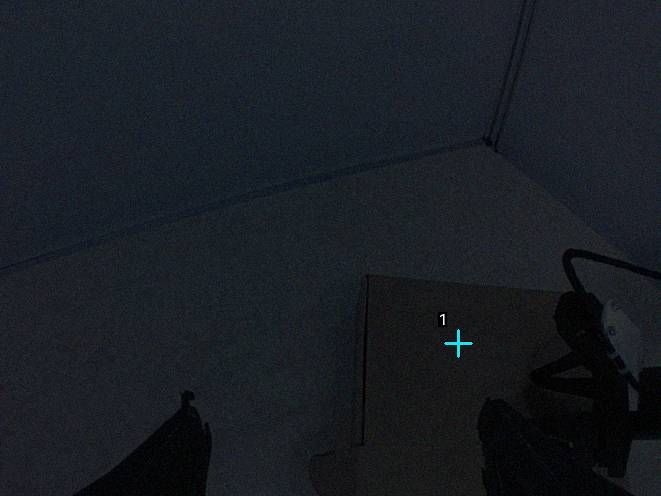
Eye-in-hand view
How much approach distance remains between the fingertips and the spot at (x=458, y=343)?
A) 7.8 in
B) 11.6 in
A

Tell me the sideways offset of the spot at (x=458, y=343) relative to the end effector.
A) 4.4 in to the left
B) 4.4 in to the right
B

